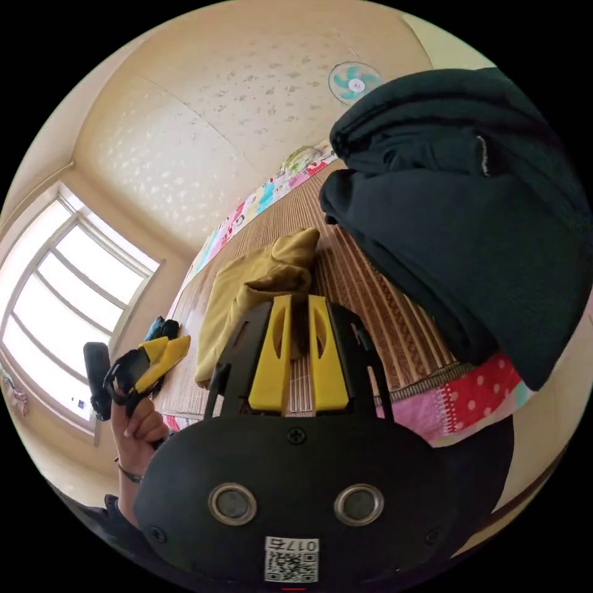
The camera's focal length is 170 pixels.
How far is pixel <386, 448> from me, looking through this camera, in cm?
3.8cm

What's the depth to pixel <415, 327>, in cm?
14.7cm

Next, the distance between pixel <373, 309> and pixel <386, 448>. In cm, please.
16.5cm

